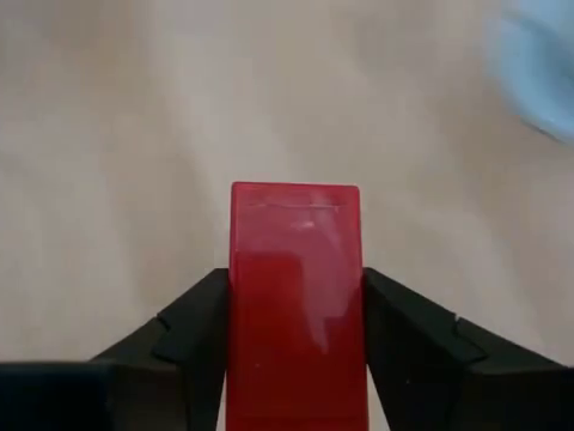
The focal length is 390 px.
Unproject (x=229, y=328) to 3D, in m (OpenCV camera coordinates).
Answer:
(-0.014, 0.026, 0.090)

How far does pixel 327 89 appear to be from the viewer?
210 millimetres

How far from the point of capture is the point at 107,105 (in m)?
0.18

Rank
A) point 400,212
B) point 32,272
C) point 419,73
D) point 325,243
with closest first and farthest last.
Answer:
point 325,243 < point 32,272 < point 400,212 < point 419,73

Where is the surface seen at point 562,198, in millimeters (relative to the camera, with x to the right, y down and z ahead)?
(150, -9, 225)

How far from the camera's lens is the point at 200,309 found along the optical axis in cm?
7.8

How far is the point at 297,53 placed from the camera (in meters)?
0.21

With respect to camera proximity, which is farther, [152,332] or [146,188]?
[146,188]

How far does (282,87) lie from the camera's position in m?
0.20

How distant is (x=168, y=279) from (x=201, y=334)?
0.355ft

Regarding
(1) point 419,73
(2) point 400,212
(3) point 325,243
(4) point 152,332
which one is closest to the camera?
(4) point 152,332

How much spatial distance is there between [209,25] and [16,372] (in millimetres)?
206

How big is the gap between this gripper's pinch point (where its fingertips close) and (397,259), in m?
0.10

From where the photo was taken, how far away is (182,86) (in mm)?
193

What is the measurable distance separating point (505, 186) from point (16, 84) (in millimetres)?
253

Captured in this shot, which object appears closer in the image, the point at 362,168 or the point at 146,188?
the point at 146,188

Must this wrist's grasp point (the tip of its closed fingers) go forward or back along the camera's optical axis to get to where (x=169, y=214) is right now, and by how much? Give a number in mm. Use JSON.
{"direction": "forward", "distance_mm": 67}

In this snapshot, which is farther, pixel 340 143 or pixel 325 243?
pixel 340 143

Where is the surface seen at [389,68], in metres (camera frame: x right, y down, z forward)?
(0.056, -0.081, 0.221)

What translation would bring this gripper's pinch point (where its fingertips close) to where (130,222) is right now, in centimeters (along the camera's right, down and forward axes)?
(-7.2, -1.7, 6.3)

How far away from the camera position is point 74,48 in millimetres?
185

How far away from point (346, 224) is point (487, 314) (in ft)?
0.45

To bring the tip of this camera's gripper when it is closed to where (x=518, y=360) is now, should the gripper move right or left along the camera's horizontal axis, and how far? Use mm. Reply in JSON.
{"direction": "right", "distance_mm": 33}

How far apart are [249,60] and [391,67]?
0.08 meters

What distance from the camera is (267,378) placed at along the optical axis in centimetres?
8.9

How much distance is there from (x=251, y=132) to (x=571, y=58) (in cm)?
19.0

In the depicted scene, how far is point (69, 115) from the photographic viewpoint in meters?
0.18
